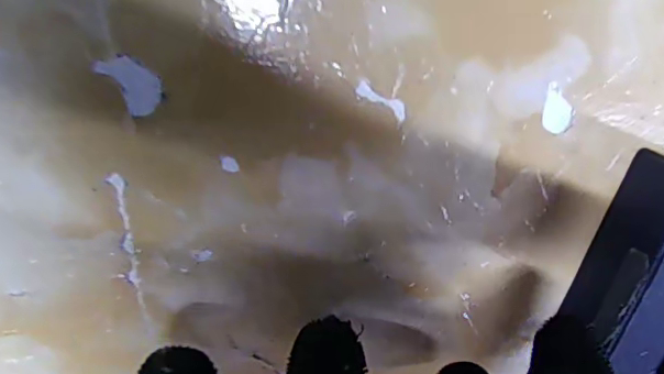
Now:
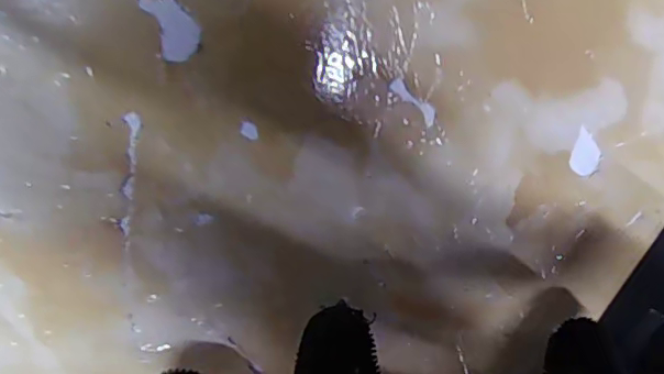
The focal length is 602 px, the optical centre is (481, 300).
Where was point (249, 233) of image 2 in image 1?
[251, 259]
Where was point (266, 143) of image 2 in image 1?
[248, 173]
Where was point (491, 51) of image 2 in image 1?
[448, 33]
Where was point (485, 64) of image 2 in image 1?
[444, 48]
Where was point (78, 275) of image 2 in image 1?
[101, 331]
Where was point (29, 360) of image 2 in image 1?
out of view
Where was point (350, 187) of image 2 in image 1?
[337, 195]
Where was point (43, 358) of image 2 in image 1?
out of view
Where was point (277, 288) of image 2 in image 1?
[289, 302]
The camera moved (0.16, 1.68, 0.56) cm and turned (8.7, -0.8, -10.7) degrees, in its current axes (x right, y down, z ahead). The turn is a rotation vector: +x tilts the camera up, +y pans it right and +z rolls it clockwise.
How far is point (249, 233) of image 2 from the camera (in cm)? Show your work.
Match in image 1: (251, 259)
Lens distortion: small
Without the rotation = (251, 259) rotated by (-8.7, 0.8, 10.7) degrees = (264, 309)
Shift in y = 309 − 233 = 76 px
Pixels from centre = 309 − 300 = 9 px
Depth = (focal length × move down − pixels from centre × move ahead) ÷ shift = (602 × 1.68 − 9 × 0.56) ÷ 76 = (1011.36 − 5.04) ÷ 76 = 1006.32 ÷ 76 = 13.2 cm
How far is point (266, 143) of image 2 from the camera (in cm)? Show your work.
Match in image 1: (248, 173)
Lens distortion: small
Without the rotation = (248, 173) rotated by (-8.7, 0.8, 10.7) degrees = (282, 227)
Shift in y = 227 − 143 = 84 px
Pixels from centre = 227 − 300 = -73 px
Depth = (focal length × move down − pixels from centre × move ahead) ÷ shift = (602 × 1.68 − (-73) × 0.56) ÷ 84 = (1011.36 − (-40.88)) ÷ 84 = 1052.24 ÷ 84 = 12.5 cm
